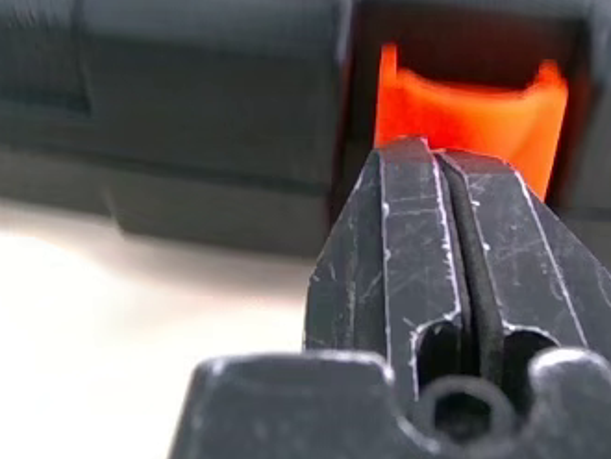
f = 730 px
In this image, which is closer: the spot at pixel (552, 315) or the small orange latch at (465, 113)?
Answer: The spot at pixel (552, 315)
Estimate how far the spot at pixel (91, 62) lies from the small orange latch at (465, 113) in the physical scene.
Answer: Approximately 0.06 m
What's the 3D distance the spot at pixel (163, 391) to the spot at pixel (173, 178)?
Answer: Approximately 0.04 m
